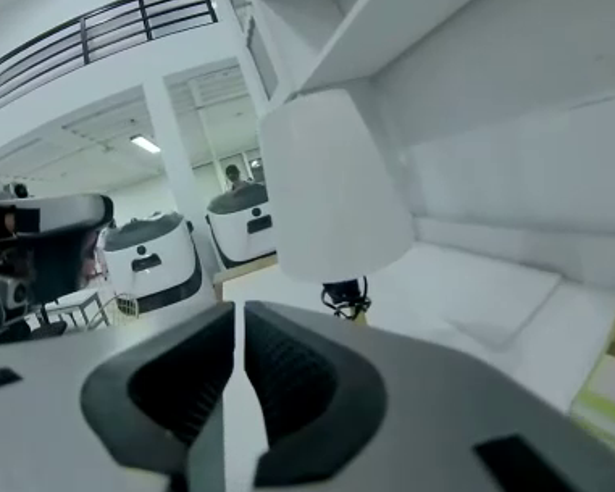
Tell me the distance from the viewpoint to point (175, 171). 1.87 meters.
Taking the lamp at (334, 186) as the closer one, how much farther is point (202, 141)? 3.01 meters.
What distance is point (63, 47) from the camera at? 1.19 meters.
